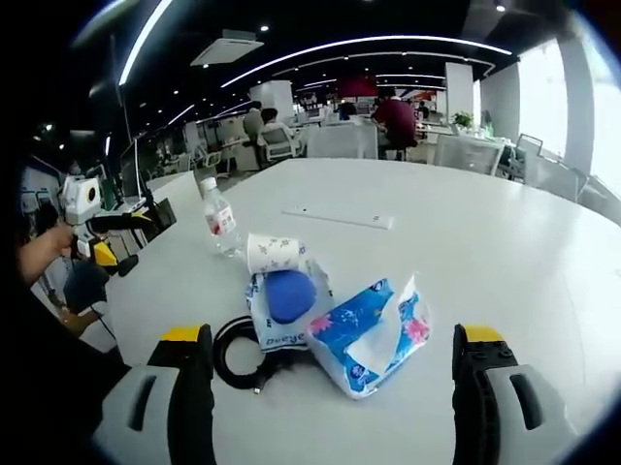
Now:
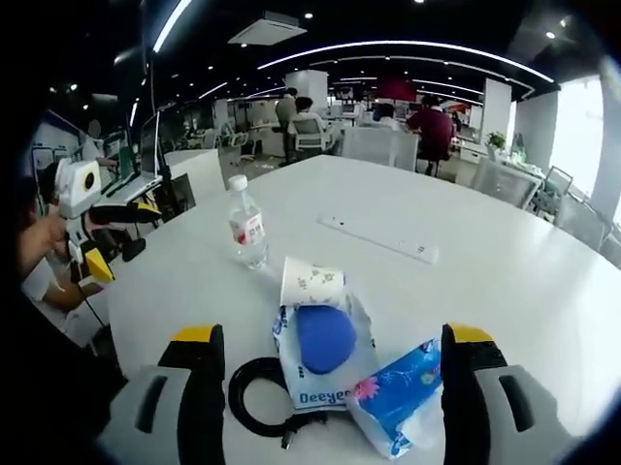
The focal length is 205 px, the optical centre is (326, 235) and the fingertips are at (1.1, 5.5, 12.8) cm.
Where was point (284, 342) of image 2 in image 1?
[255, 302]
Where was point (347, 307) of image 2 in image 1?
[307, 269]
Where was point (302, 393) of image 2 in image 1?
[269, 339]
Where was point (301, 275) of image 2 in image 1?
[261, 243]
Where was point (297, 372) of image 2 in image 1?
[265, 323]
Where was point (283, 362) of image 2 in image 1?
[254, 317]
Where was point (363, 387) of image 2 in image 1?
[317, 323]
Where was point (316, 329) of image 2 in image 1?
[281, 288]
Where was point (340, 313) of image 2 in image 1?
[301, 275]
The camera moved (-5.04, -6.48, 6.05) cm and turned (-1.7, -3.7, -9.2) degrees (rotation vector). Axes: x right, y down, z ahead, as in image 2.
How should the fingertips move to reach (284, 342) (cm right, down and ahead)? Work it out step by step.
Match in image 1: (255, 302)
Lens distortion: too large to triangulate
Depth by eye ~ 24.2 cm
Right of the camera ~ -5.6 cm
Down from the camera ~ 14.2 cm
From the fingertips = (right, down, depth) - fingertips = (-5.6, 14.2, 24.2) - (1.1, 5.5, 12.8) = (-6.7, 8.7, 11.4) cm
Between the fingers? no
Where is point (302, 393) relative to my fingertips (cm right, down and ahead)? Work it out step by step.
Match in image 1: (269, 339)
Lens distortion: too large to triangulate
Depth by eye ~ 17.9 cm
Right of the camera ~ -2.8 cm
Down from the camera ~ 17.8 cm
From the fingertips = (right, down, depth) - fingertips = (-2.8, 17.8, 17.9) - (1.1, 5.5, 12.8) = (-3.9, 12.3, 5.1) cm
Between the fingers? no
